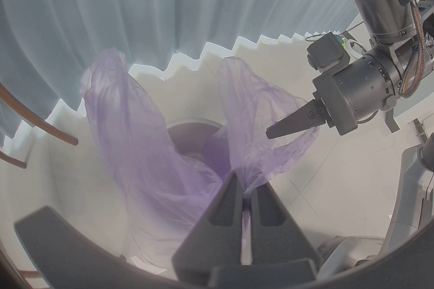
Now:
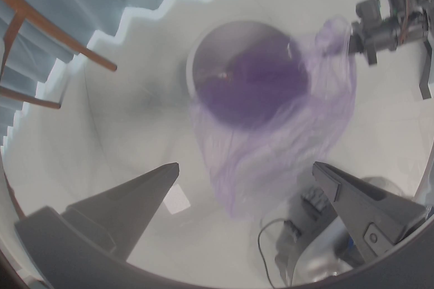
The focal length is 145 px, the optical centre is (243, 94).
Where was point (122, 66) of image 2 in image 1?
[82, 141]
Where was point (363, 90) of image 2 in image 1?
[326, 149]
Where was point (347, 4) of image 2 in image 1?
[303, 65]
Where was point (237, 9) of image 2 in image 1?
[195, 87]
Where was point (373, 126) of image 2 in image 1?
[342, 181]
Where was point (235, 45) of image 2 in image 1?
[184, 140]
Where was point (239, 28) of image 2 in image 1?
[184, 129]
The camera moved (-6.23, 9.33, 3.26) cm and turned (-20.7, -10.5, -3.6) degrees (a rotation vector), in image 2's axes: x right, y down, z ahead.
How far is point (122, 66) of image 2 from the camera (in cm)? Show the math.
In image 1: (82, 141)
Lens distortion: too large to triangulate
Estimated depth ≈ 42.0 cm
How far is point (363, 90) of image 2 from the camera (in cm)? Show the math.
In image 1: (326, 149)
Lens distortion: too large to triangulate
Estimated depth ≈ 56.5 cm
